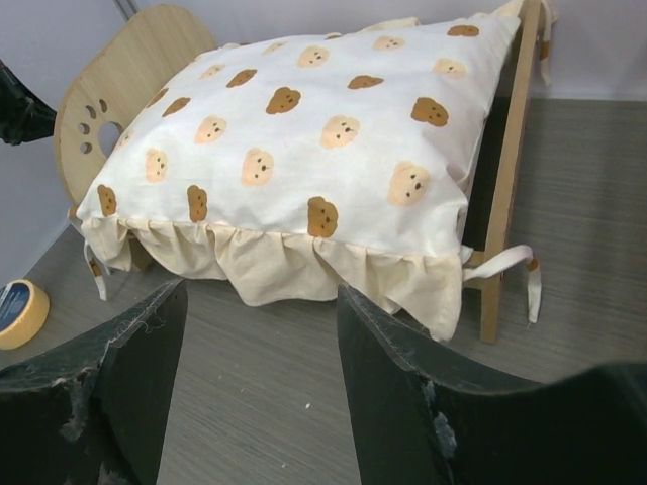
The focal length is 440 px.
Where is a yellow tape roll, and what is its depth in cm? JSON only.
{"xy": [14, 313], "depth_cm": 65.6}
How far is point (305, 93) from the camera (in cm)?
44.0
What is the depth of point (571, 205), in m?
0.488
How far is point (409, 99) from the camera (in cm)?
39.4
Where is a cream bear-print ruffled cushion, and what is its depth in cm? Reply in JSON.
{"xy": [279, 181], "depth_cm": 40.6}
